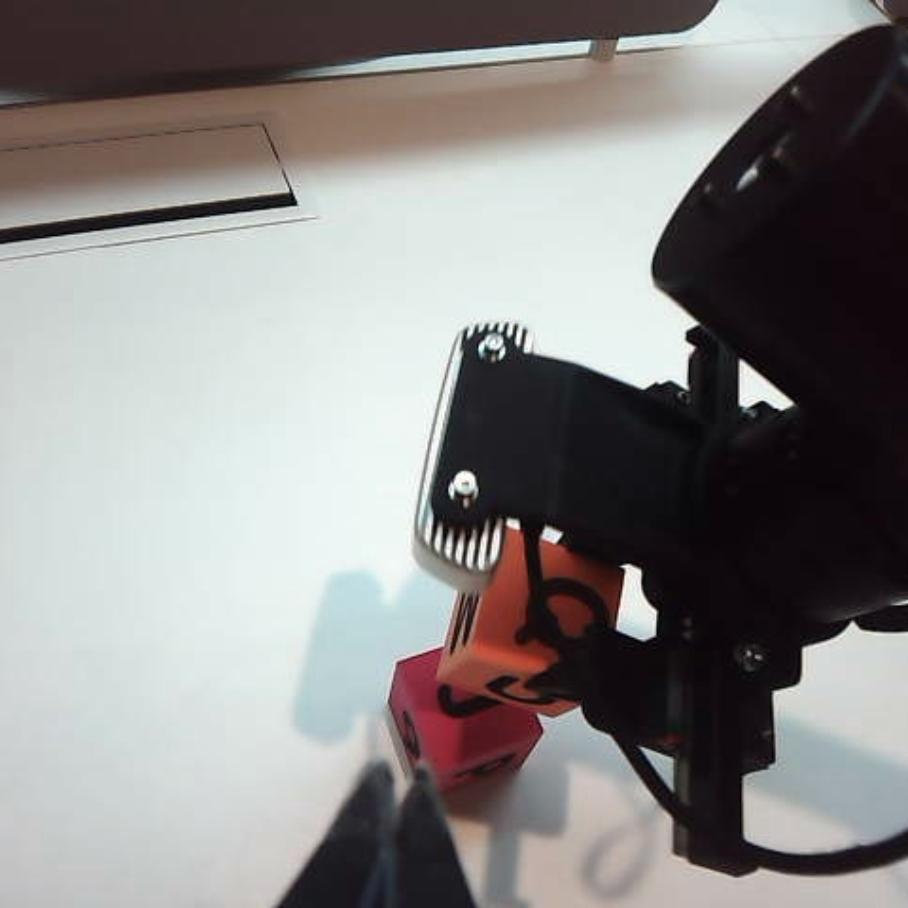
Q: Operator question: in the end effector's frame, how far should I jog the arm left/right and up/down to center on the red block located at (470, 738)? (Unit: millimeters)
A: right: 2; down: 208
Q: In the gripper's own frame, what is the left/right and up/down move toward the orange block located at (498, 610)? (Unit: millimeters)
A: right: 13; down: 113
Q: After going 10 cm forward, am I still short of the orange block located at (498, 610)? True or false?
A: true
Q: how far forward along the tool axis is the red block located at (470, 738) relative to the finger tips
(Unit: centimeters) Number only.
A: 20.1
